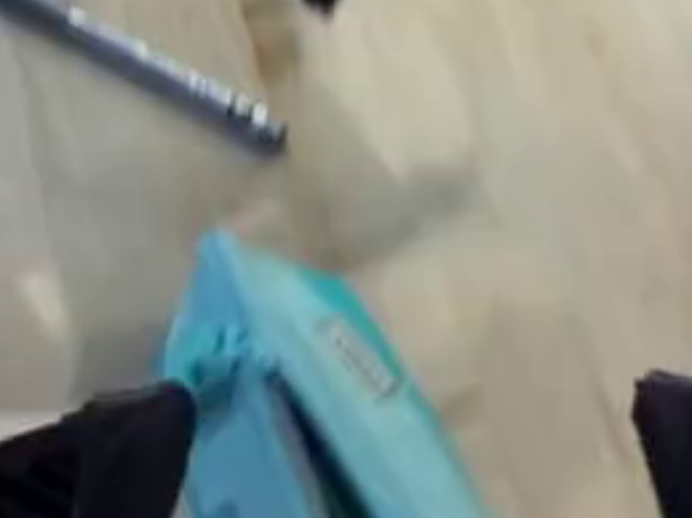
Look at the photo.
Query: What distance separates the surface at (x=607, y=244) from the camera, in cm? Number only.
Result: 38.8
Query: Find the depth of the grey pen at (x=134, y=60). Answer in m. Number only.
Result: 0.404
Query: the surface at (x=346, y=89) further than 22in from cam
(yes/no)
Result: No
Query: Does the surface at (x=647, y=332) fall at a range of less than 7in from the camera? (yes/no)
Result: No
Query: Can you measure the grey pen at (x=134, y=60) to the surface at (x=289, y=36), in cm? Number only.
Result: 6.4
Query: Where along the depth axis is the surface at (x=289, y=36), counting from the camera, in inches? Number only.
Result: 16.4
